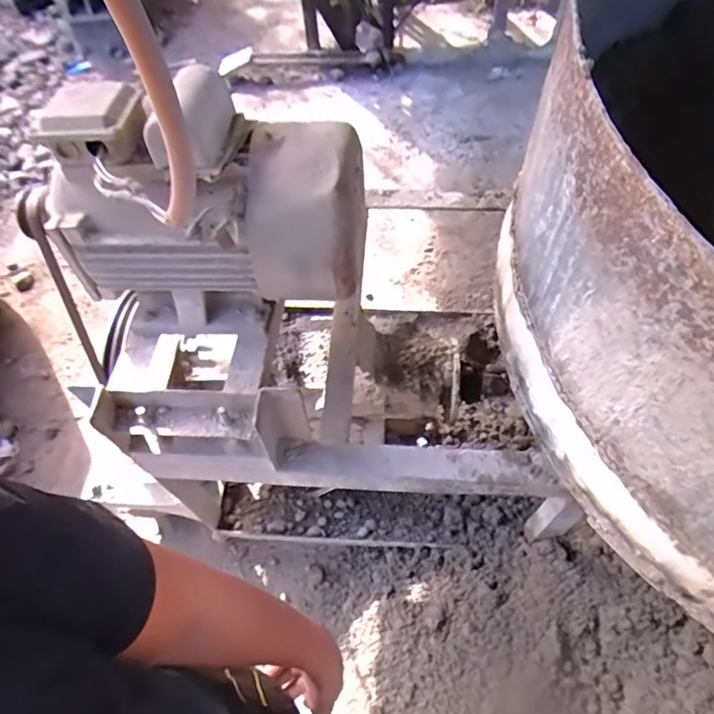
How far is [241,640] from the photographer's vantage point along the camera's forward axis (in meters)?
0.44

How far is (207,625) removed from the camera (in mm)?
406

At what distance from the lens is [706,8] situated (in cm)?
104.2

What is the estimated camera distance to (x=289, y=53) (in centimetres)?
235.5

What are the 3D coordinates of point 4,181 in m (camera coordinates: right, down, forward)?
(-1.495, -0.745, 2.293)

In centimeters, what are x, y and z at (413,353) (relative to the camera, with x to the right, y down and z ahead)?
(12.0, -0.9, 115.1)

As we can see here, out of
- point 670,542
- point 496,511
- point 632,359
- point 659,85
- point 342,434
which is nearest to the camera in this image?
point 632,359

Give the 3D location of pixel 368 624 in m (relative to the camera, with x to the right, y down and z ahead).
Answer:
(0.025, 0.605, 1.220)

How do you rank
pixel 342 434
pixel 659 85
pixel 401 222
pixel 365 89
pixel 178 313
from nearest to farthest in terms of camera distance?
1. pixel 178 313
2. pixel 342 434
3. pixel 659 85
4. pixel 401 222
5. pixel 365 89

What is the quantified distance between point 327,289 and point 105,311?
136.6 cm

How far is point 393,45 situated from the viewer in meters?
2.43

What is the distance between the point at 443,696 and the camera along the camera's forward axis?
107.0 centimetres

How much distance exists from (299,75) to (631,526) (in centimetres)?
224.9

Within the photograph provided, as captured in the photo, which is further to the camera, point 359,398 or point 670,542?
point 359,398

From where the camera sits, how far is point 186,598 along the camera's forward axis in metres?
0.39

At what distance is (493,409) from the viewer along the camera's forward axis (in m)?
1.50

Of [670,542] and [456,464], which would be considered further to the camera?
[456,464]

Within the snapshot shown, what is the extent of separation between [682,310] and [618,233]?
0.348ft

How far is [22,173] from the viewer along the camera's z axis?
7.576ft

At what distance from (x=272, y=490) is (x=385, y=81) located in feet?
5.90

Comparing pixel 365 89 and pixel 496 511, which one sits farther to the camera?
pixel 365 89

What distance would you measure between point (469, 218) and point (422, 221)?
16.2 cm

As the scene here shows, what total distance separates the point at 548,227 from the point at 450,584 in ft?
2.78
